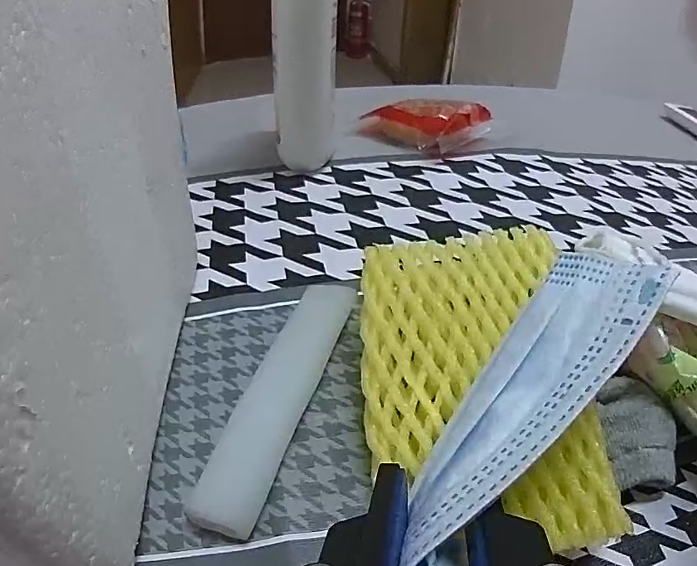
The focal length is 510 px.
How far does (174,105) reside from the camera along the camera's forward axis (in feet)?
0.621

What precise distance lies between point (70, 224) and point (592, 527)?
0.155 m

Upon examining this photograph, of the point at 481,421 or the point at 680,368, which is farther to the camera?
the point at 680,368

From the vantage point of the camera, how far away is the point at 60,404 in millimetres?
101

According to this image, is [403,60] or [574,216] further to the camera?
[403,60]

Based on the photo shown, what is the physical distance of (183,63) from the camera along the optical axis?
268.6cm

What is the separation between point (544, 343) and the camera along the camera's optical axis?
0.107 m

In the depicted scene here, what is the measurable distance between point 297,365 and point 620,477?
0.373 feet

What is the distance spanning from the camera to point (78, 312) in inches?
4.48

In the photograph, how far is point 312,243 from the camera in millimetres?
250

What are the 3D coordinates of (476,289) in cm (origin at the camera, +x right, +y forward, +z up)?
(4.3, 16.8, -0.2)

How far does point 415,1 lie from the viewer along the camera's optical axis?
7.893 feet

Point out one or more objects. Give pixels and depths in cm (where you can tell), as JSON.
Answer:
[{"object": "yellow foam net", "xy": [430, 334]}, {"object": "tabletop", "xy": [510, 185], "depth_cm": 30.1}]

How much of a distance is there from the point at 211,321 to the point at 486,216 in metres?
0.154

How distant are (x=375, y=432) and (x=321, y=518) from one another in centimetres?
3.1

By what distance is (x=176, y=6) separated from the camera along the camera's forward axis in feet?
7.899

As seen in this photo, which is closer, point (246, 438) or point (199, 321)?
point (246, 438)

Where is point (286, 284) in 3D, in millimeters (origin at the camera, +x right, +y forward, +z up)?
(-28, 226, 0)
